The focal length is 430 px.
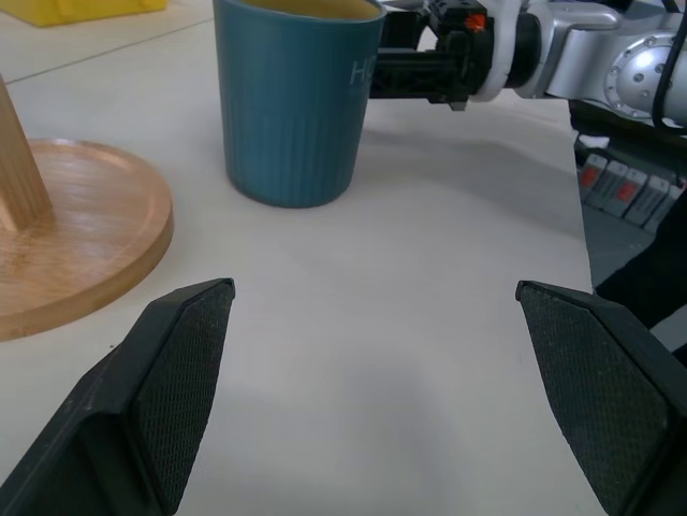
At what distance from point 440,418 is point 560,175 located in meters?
0.24

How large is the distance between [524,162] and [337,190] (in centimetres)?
16.8

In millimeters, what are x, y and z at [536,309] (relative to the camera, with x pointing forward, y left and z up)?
(92, -42, -11)

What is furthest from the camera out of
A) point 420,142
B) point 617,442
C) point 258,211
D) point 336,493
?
point 420,142

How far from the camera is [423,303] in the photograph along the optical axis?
0.639 ft

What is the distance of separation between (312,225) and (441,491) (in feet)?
0.46

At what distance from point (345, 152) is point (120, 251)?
0.387 feet

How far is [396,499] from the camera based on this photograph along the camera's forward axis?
128mm

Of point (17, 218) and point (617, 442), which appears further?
point (17, 218)

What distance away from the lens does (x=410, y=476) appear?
134mm

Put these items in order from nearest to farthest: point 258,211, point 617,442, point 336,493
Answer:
point 617,442, point 336,493, point 258,211

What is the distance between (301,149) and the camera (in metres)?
0.21

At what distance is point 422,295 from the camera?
0.20 meters

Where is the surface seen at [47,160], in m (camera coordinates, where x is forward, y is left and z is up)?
(0.214, 0.151, 0.051)

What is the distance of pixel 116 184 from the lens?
0.21m

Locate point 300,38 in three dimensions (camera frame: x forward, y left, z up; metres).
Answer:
(0.170, 0.018, 0.090)

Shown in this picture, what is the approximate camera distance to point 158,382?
2.53 inches

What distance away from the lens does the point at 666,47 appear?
0.779 feet

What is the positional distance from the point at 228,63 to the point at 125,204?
0.267 ft

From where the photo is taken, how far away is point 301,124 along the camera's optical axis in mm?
198

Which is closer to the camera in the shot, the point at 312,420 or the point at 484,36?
the point at 312,420

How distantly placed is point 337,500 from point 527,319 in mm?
77

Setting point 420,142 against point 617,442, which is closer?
point 617,442
